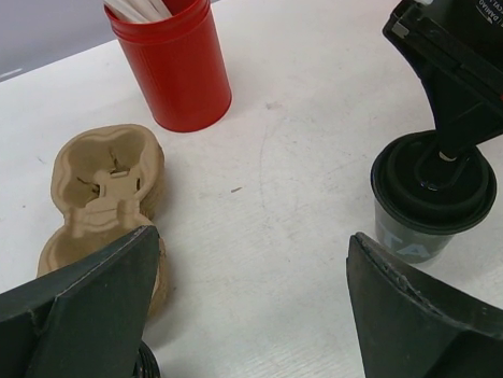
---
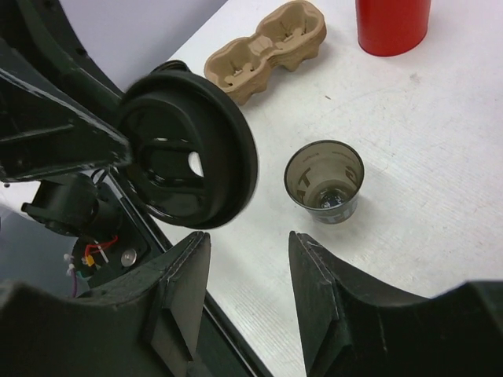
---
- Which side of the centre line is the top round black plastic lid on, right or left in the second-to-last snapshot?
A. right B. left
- A
